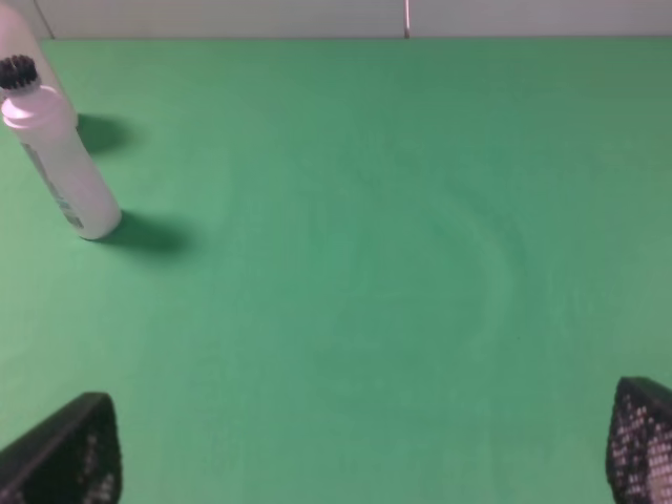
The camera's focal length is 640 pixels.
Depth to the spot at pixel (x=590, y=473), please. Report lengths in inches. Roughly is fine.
It's about 14 inches away.
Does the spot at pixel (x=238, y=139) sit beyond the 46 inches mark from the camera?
No.
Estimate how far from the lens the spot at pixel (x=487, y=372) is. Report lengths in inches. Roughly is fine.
Roughly 16 inches from the viewpoint.
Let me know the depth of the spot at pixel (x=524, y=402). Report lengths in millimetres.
Looks like 395 millimetres.
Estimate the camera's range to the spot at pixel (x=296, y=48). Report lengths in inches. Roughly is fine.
About 27 inches from the camera.
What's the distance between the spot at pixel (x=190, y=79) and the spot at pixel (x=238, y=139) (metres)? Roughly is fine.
It comes to 0.12 metres.
